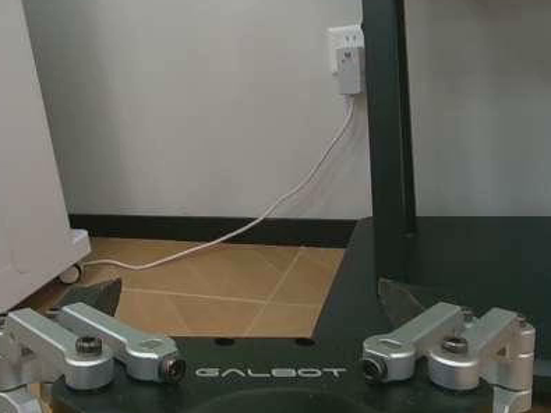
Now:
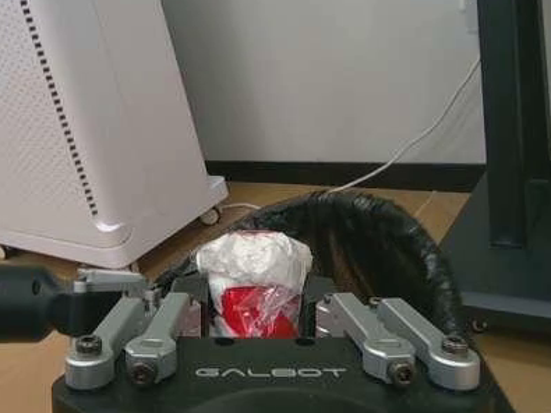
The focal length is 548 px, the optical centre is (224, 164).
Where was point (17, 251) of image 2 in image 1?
out of view
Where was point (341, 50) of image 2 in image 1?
[215, 104]
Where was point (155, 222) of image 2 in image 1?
[12, 282]
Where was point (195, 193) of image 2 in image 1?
[58, 246]
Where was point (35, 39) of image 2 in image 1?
out of view
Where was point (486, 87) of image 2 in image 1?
[374, 144]
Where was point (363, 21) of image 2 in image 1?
[239, 77]
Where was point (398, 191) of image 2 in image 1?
[269, 247]
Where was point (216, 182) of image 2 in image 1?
[80, 235]
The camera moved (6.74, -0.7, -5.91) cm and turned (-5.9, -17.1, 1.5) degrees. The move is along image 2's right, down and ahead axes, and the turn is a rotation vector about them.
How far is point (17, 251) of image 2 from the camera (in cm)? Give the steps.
Same point in image 1: out of view, so can't triangulate
Depth by eye ≈ 135.6 cm
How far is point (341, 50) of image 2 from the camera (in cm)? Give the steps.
Same point in image 1: (215, 104)
Lens distortion: small
With the camera's turn undone = (215, 104) rotated by (5.9, 17.1, -1.5) degrees = (382, 40)
Shift in x = 382 - 341 = 41 px
Pixels from centre = 382 - 224 = 158 px
Depth = (focal length × move right - pixels from centre × move ahead) / shift = (548 × 6.74 - 158 × (-5.91)) / 41 = (3693.52 - (-933.78)) / 41 = 4627.3 / 41 = 112.9 cm
